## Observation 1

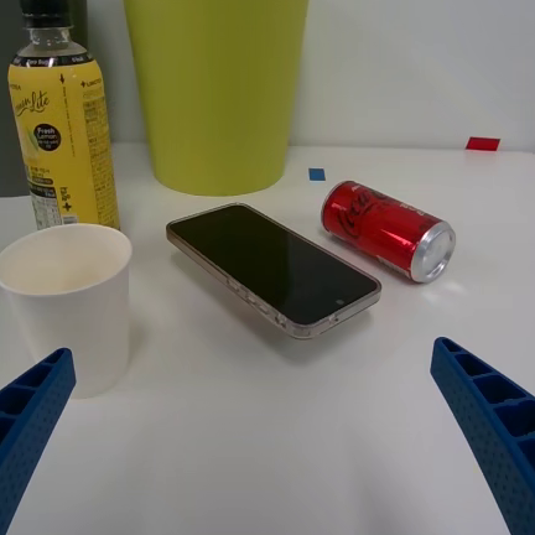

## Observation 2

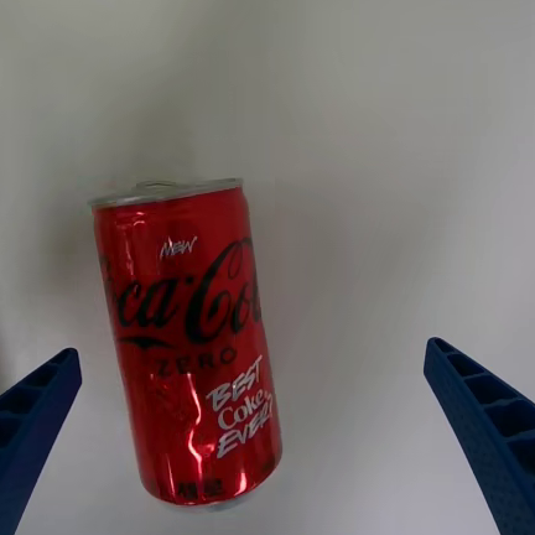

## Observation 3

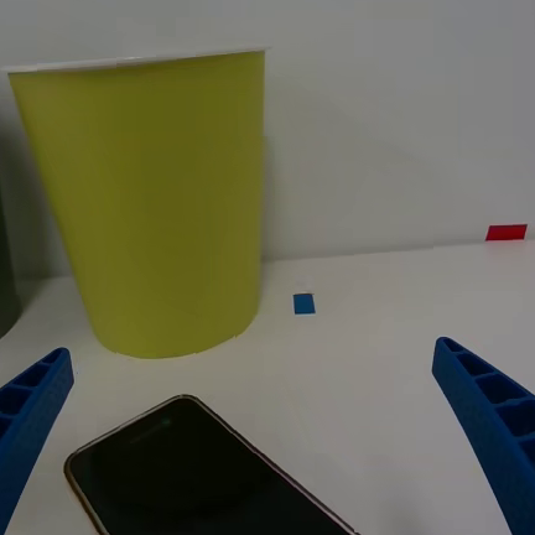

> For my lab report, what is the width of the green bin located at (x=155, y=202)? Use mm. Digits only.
166
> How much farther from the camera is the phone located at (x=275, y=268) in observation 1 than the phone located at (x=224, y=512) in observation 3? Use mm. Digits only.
126
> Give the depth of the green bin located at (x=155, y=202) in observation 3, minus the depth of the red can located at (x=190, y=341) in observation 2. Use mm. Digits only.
195
